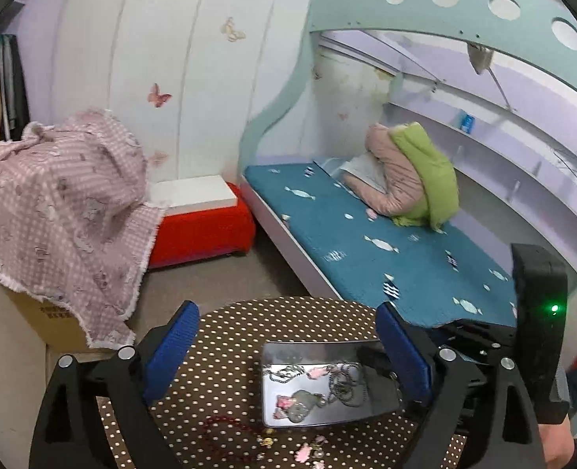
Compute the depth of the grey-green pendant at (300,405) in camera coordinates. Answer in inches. Approximately 8.9 inches
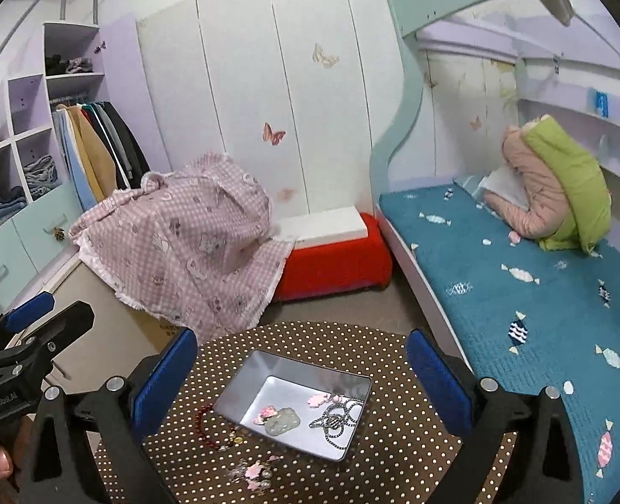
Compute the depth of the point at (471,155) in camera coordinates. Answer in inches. Approximately 52.3 inches
